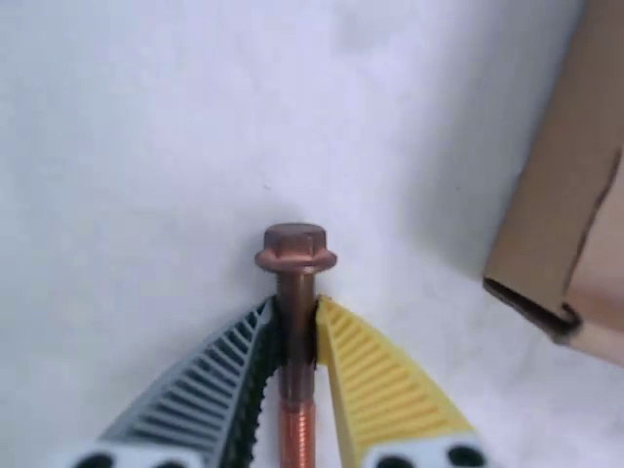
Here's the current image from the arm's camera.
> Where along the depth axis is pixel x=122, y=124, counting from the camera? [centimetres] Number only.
12.2
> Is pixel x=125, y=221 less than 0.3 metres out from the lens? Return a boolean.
True
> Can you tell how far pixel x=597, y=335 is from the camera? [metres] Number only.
0.088
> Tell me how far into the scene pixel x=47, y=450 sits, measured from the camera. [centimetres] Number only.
12.8
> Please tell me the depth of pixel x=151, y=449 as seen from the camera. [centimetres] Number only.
7.5
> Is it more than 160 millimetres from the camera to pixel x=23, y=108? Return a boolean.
False
